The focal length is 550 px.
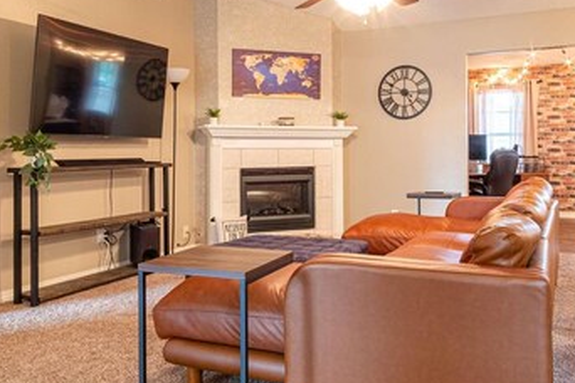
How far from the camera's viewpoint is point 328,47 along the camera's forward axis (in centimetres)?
634

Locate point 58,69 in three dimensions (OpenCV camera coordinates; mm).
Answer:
(-1705, -912, 3965)

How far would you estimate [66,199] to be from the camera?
172 inches

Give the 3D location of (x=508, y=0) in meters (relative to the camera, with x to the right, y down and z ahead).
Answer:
(2.27, -1.97, 5.49)

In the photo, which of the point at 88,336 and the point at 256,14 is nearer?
the point at 88,336

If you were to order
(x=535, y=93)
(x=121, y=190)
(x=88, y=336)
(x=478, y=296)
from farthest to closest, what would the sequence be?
(x=535, y=93) → (x=121, y=190) → (x=88, y=336) → (x=478, y=296)

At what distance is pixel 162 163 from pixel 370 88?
284cm

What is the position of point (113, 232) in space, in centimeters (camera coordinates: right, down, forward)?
(-155, 35, 488)

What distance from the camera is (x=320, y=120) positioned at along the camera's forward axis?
633 cm

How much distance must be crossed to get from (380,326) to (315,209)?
442 centimetres

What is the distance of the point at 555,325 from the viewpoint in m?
3.33

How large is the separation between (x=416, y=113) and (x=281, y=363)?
4.76 meters

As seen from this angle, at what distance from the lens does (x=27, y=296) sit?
3.96 meters

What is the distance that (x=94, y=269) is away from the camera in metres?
4.74

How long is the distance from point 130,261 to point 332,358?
345 centimetres

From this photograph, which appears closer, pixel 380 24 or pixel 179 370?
pixel 179 370

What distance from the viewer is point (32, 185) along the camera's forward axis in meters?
3.77

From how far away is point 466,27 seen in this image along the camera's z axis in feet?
19.7

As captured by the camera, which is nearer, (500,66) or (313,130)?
(313,130)

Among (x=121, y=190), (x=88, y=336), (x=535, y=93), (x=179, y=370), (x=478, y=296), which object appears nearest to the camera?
(x=478, y=296)

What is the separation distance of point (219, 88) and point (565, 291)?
3650 mm

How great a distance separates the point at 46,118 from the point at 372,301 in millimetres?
3090

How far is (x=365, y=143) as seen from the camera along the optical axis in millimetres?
6642
